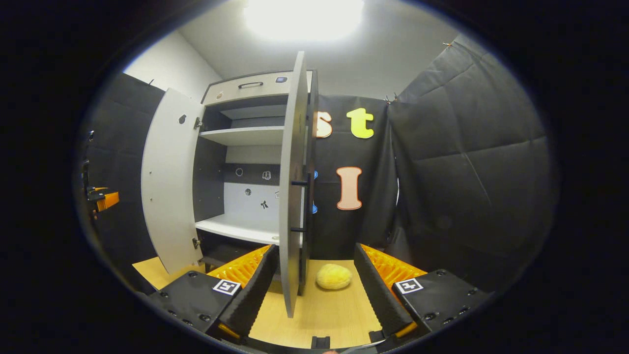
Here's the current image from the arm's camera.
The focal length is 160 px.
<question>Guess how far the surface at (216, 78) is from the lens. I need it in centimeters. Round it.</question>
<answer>approximately 132 centimeters</answer>
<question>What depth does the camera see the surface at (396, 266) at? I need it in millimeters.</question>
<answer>approximately 91 millimeters</answer>
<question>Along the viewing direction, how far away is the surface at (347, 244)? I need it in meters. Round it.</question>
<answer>approximately 0.98 meters</answer>
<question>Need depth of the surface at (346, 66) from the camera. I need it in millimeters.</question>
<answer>approximately 1229 millimeters</answer>
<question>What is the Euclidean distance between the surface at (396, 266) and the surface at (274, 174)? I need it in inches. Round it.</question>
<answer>approximately 29 inches</answer>
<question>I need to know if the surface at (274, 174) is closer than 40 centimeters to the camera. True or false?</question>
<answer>false</answer>
